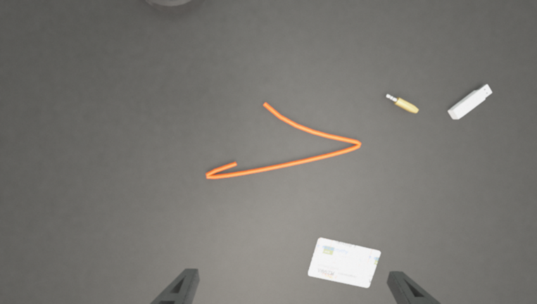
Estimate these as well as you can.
1. how much left or right till im lined up with the plug near (403,104)
right: 5.6 in
2. distance from fingertips to the card?
8.9 in
3. How far back from the lens is the plug near (469,102)?
10.6 in
4. Measured only along the gripper's pointing direction, how far away from the fingertips is the plug near (403,104)?
7.5 in
